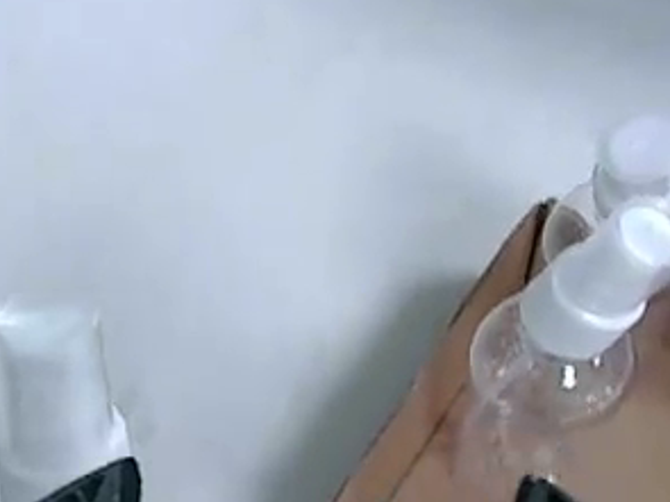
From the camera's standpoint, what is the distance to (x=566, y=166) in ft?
1.35

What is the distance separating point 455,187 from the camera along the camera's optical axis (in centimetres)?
40.8

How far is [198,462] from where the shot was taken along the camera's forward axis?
1.149 feet

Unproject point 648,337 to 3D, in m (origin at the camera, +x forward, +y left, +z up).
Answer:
(0.391, -0.114, -0.032)

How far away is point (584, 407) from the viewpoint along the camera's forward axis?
0.930ft

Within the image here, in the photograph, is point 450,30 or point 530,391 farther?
point 450,30

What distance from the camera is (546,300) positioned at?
0.25 meters

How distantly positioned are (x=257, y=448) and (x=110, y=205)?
0.12m

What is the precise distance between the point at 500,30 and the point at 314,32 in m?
0.08

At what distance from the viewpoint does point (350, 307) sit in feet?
1.25

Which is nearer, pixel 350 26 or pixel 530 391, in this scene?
pixel 530 391

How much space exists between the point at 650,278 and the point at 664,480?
0.17 metres

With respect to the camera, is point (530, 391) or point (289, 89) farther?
point (289, 89)

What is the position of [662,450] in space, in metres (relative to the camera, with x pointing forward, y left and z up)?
(0.373, -0.114, -0.071)

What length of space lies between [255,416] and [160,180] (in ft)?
0.37

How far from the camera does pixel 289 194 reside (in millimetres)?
410

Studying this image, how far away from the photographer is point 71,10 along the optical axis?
47.2 centimetres

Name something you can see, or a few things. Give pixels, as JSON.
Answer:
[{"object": "held bottle", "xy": [57, 410]}]
